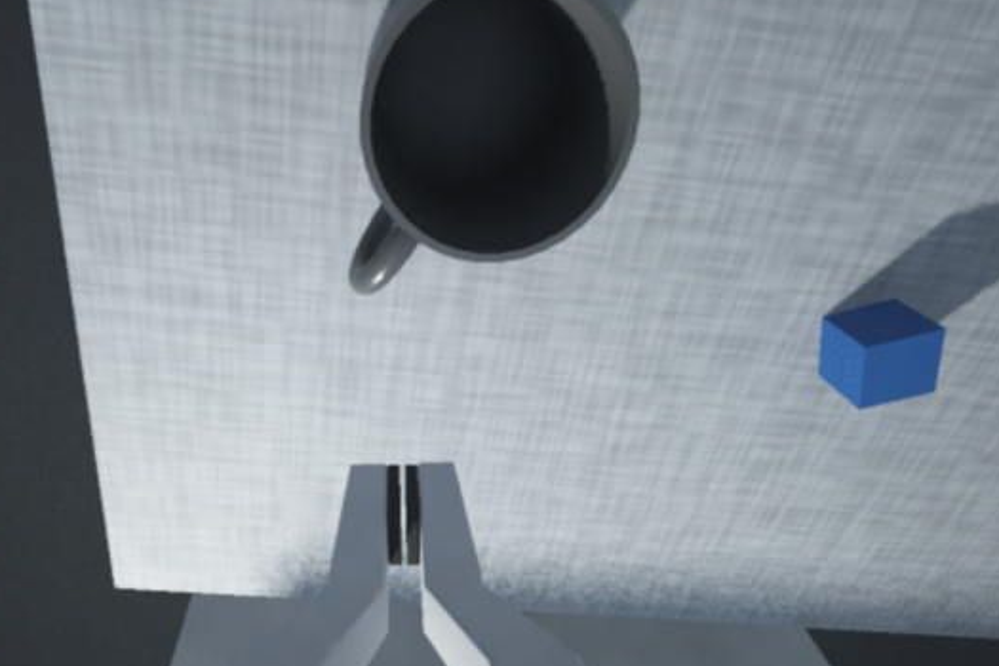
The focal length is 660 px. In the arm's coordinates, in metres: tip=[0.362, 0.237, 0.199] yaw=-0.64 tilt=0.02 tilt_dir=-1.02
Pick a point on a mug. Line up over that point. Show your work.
Mug: at (491, 117)
Where the gripper would land: (390, 271)
Gap right in the picture: about 0.042 m
Gap up in the picture: about 0.035 m
Picture right, in the arm's axes = (cos(yaw), sin(yaw)) = (cos(-0.64), sin(-0.64)) = (0.802, -0.597)
Picture up, in the arm's axes = (-sin(yaw), cos(yaw)) = (0.597, 0.802)
Move = gap right * picture right + gap up * picture up = 0.042 * (0.802, -0.597) + 0.035 * (0.597, 0.802) = (0.055, 0.003) m
New position = tip + move = (0.362, 0.237) + (0.055, 0.003) = (0.417, 0.240) m
Distance to move = sqrt(0.055^2 + 0.003^2) = 0.055 m
Lined up before the move (within 0.02 m)? 0.055 >= 0.02, so no
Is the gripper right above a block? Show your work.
Block: at (880, 352)
Where the gripper would land: (390, 271)
Gap right in the picture: about 0.215 m
Gap up in the picture: about -0.062 m
Picture right, in the arm's axes = (cos(yaw), sin(yaw)) = (cos(-0.64), sin(-0.64)) = (0.802, -0.597)
Picture up, in the arm's axes = (-sin(yaw), cos(yaw)) = (0.597, 0.802)
Move = gap right * picture right + gap up * picture up = 0.215 * (0.802, -0.597) + (-0.062) * (0.597, 0.802) = (0.135, -0.178) m
New position = tip + move = (0.362, 0.237) + (0.135, -0.178) = (0.497, 0.059) m
Distance to move = sqrt(0.135^2 + (-0.178)^2) = 0.223 m
Lined up (within 0.02 m)? 0.223 >= 0.02, so no
